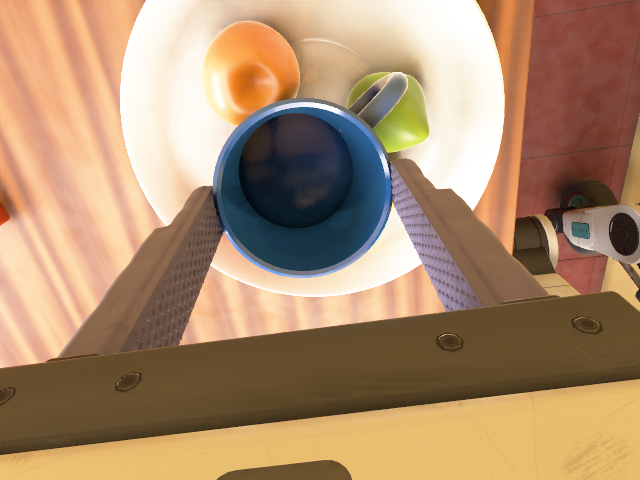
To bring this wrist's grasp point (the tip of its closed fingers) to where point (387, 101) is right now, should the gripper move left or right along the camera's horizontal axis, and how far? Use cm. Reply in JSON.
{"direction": "right", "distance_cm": 4.1}

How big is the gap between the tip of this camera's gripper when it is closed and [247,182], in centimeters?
8.1

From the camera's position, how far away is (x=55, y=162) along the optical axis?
13.89 inches

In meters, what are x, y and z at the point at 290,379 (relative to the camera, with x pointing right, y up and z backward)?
(-0.005, -0.024, -0.069)

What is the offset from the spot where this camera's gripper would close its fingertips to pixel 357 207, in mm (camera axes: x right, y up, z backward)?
(31, -3, -46)

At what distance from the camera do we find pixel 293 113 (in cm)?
26.4

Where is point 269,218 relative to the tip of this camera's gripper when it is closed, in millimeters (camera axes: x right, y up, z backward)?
(-28, -8, -76)

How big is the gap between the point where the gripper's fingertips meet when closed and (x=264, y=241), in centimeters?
4.6

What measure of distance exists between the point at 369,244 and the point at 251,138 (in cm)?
11.3

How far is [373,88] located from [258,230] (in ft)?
0.36

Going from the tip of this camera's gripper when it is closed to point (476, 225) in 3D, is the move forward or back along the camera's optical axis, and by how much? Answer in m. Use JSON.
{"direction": "back", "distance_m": 0.078}

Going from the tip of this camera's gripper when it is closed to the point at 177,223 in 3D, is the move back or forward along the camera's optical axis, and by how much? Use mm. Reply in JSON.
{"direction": "back", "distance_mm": 44}

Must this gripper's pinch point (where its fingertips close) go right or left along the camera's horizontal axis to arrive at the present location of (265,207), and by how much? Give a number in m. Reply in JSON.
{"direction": "left", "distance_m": 0.030}

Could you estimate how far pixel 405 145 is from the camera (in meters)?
0.28

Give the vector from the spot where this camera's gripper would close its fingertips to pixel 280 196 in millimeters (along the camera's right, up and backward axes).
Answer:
(-20, 7, -72)

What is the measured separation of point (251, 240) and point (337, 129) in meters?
0.10

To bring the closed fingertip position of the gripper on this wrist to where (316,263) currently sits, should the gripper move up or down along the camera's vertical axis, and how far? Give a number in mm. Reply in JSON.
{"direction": "down", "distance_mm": 36}

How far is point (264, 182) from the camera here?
0.903 feet

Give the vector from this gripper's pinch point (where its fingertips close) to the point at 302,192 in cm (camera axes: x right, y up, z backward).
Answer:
(-0.5, 1.0, -7.3)

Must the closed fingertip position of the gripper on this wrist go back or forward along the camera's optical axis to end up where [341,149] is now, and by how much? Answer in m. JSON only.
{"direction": "forward", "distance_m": 0.068}
